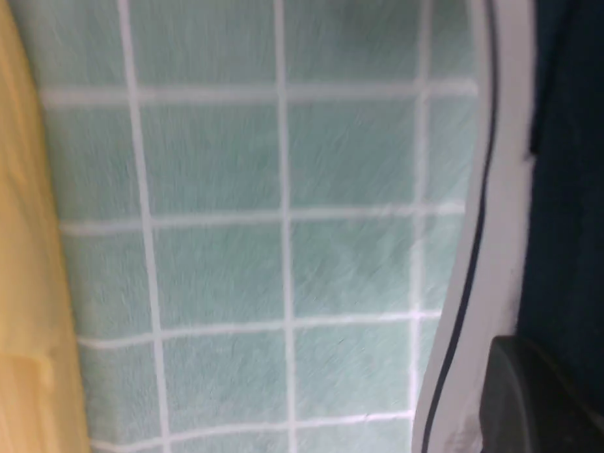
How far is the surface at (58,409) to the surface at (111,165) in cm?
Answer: 8.3
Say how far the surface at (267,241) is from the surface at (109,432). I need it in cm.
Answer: 9.2
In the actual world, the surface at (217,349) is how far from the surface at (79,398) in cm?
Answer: 5.0
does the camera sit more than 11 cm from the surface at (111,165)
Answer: yes
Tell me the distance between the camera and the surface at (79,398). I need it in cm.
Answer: 20.7
